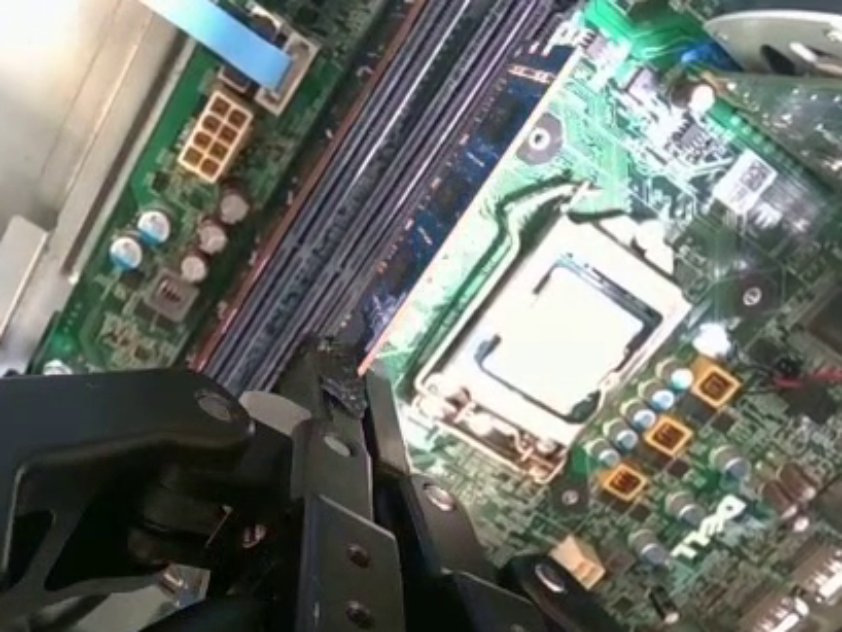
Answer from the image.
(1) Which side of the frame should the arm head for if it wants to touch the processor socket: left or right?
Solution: Right
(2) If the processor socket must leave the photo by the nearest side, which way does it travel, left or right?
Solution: Right
